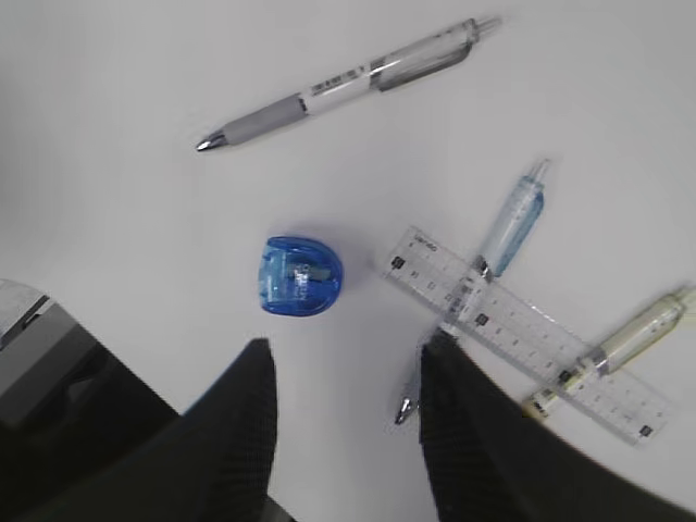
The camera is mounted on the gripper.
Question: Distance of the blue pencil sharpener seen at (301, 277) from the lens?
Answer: 25.2 cm

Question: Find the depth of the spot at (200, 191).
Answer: 26.5 cm

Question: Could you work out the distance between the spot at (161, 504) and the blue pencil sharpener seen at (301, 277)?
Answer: 18.9 cm

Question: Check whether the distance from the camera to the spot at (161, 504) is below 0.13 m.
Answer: Yes

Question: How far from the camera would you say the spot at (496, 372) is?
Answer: 27.3 cm

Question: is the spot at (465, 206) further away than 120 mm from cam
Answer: Yes

